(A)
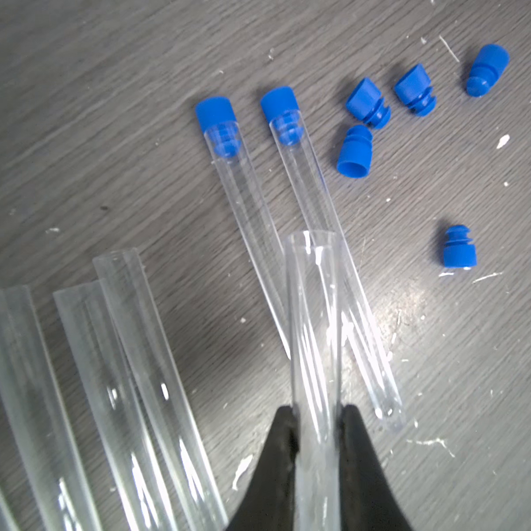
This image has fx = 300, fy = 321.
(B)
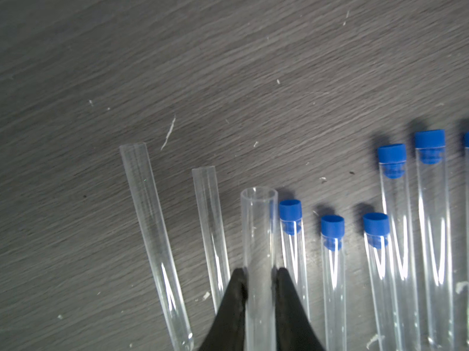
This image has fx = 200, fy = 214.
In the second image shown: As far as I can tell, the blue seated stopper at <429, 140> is 12.7 centimetres from the camera.
